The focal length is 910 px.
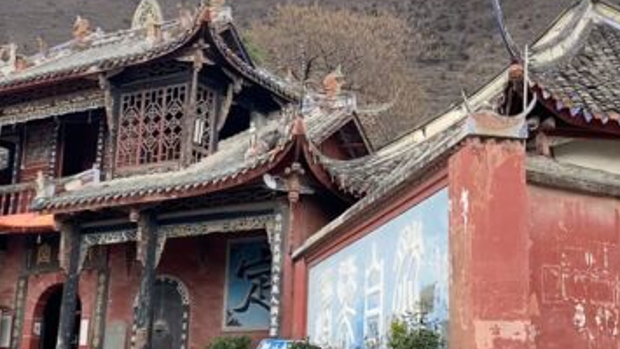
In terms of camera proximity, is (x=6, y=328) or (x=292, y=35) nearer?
(x=6, y=328)

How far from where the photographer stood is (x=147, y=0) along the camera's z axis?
23.1 m

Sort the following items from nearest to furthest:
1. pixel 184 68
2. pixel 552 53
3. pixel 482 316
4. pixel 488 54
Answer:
pixel 482 316 → pixel 552 53 → pixel 184 68 → pixel 488 54

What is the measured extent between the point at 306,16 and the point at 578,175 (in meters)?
38.0

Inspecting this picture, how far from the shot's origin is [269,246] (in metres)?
16.6

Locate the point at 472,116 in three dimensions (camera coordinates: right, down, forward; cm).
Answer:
(125, -45, 701)

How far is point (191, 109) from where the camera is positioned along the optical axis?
18655mm

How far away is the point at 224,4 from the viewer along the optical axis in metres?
20.4

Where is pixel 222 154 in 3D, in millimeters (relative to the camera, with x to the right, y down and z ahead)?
(-1721, -397, 18087)

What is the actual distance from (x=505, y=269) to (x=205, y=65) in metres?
13.0

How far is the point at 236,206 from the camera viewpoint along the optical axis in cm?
1621

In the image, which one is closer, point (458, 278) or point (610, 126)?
point (458, 278)

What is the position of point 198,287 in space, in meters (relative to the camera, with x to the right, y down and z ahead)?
(-2.16, 2.18, 17.75)

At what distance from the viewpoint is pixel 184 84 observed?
1899cm

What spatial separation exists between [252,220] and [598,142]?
25.4 ft

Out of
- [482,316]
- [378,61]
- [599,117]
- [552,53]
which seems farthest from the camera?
[378,61]

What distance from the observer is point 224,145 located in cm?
1943

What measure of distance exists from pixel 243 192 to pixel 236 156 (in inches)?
47.6

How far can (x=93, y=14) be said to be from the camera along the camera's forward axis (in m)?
79.5

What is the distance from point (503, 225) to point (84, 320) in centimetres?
1344

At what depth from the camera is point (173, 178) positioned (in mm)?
16920

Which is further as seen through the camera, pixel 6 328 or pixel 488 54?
pixel 488 54

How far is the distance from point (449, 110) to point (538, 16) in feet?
149
